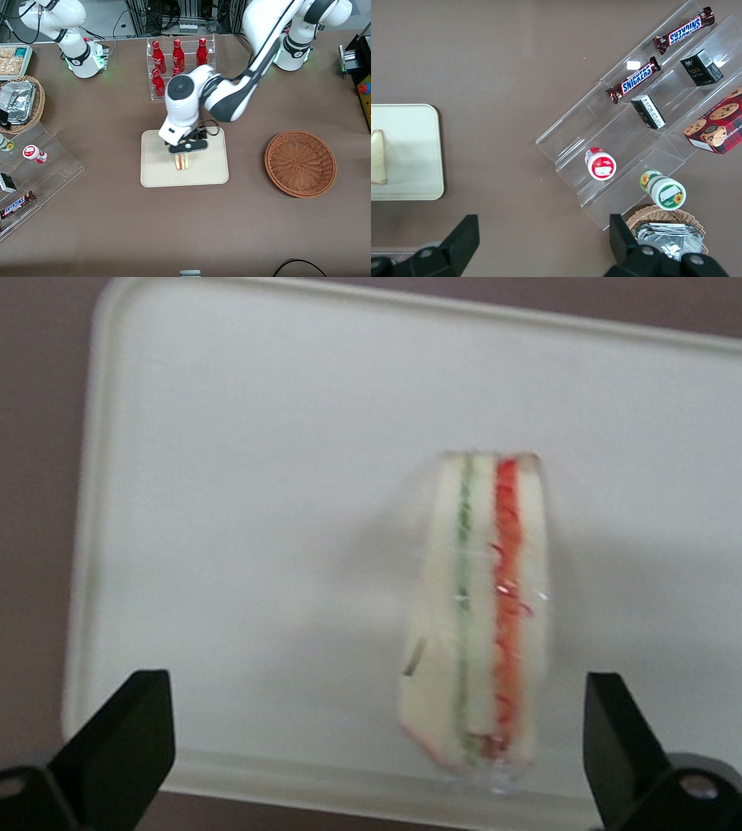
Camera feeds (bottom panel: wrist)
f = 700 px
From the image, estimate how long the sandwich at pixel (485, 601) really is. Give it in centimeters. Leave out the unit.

14.8

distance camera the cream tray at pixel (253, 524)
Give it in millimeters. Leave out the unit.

354

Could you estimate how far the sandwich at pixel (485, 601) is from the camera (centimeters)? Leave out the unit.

31.1

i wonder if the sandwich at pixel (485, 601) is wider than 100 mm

No

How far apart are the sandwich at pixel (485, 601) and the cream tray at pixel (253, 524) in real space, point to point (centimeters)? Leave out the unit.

12.5

